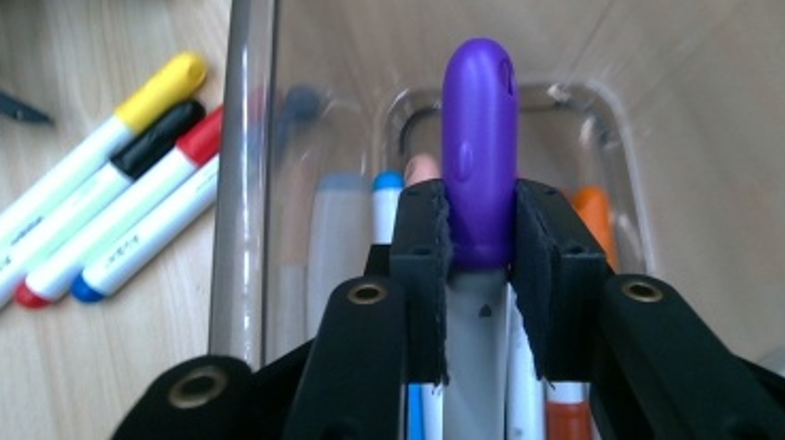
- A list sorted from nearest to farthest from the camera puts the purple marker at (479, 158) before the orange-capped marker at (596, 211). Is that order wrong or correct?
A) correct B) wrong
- A
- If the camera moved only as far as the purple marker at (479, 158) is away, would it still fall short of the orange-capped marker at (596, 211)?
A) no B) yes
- B
